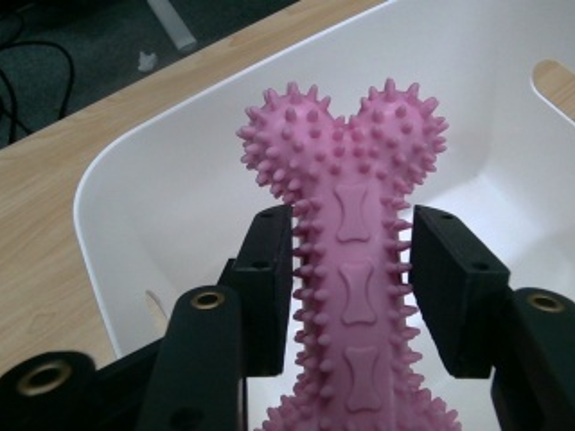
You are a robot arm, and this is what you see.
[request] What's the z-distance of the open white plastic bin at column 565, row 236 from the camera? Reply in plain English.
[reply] Estimated at 254 mm.
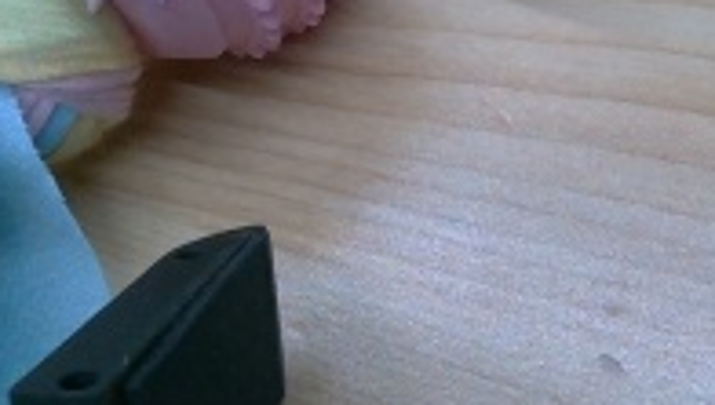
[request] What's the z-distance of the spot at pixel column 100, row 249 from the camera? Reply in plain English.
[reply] Estimated at 121 mm.
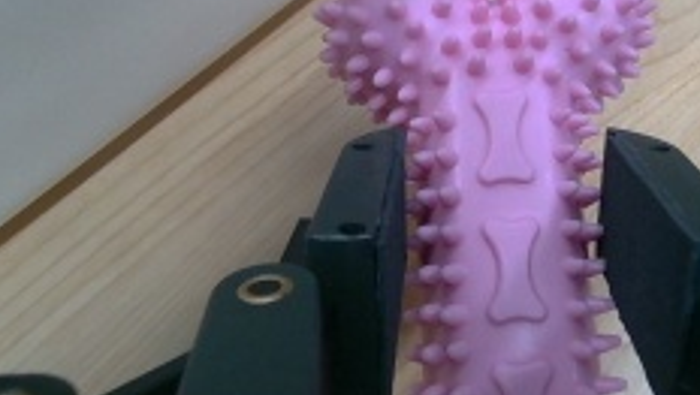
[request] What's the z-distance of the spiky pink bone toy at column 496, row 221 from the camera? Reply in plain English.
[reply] Estimated at 81 mm.
